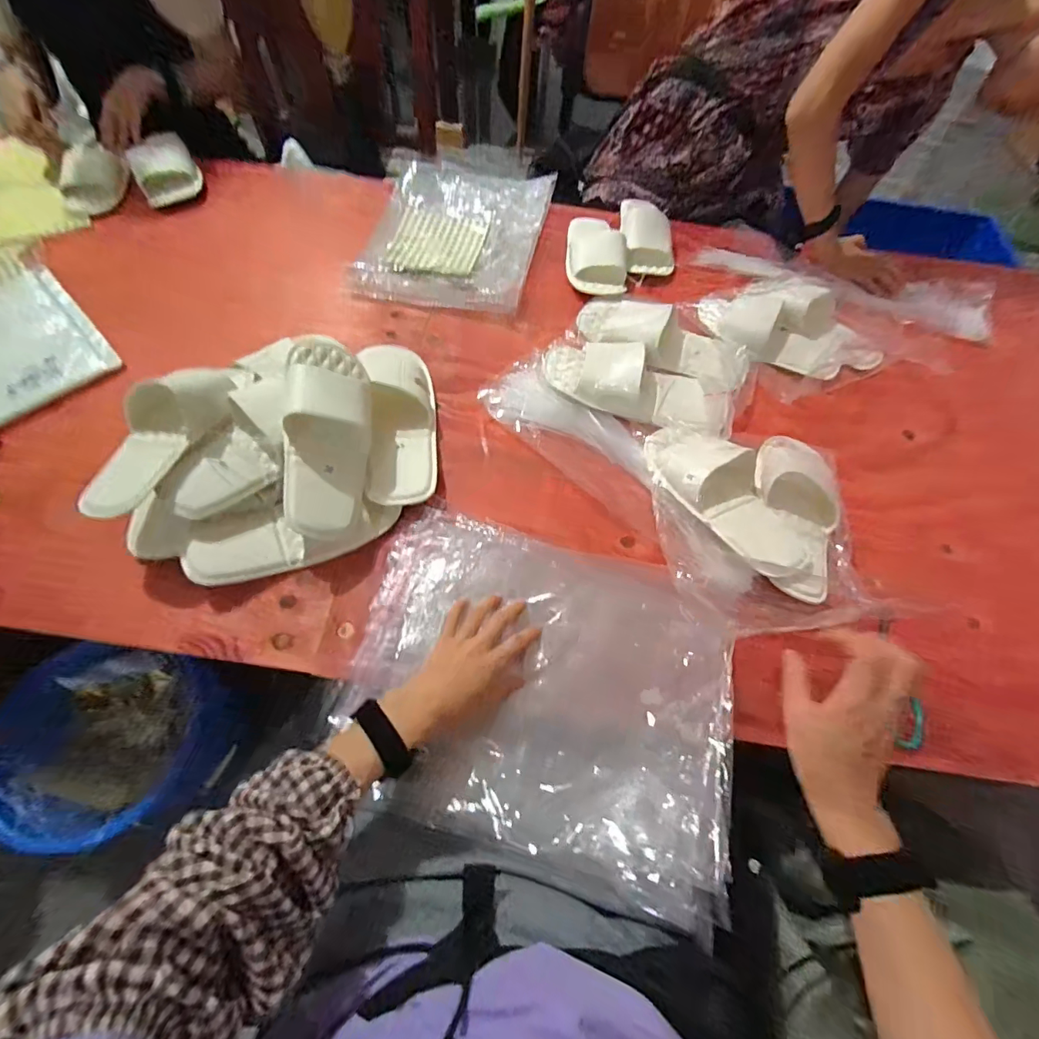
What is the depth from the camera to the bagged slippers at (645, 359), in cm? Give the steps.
Edges: (545, 353), (734, 412)
Actual span across the view ~ 29.1 cm
Span in pixels = sqrt((734 - 545)**2 + (412 - 353)**2) = 198 px
Focal length ~ 460 px
Depth = focal length * actual span / span in pixels = 460 * 29.1 / 198 = 67.6 cm
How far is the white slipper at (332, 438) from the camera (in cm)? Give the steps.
Edges: (325, 341), (325, 538)
Actual span across the view ~ 23.6 cm
Span in pixels = 538 - 341 = 197 px
Depth = focal length * actual span / span in pixels = 460 * 23.6 / 197 = 55.1 cm
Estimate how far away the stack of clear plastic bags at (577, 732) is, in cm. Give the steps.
Edges: (332, 716), (729, 843)
Actual span across the view ~ 43.4 cm
Span in pixels = sqrt((729 - 332)**2 + (843 - 716)**2) = 417 px
Depth = focal length * actual span / span in pixels = 460 * 43.4 / 417 = 47.9 cm
